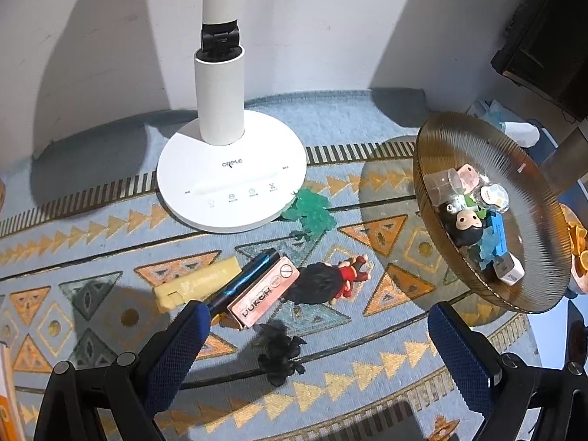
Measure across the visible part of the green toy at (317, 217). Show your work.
Real size ≈ 4.5 cm
Endpoints: (294, 199), (332, 229)
Size in pixels = √((332 - 294)² + (229 - 199)²) = 48 px
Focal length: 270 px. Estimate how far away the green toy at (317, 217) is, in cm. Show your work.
Depth = focal length × real size / size in pixels = 270 × 4.5 / 48 = 25.3 cm
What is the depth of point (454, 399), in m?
0.200
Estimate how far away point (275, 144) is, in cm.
27.6
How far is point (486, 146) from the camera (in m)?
0.337
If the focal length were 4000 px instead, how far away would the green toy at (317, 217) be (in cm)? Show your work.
Depth = focal length × real size / size in pixels = 4000 × 4.5 / 48 = 375.0 cm
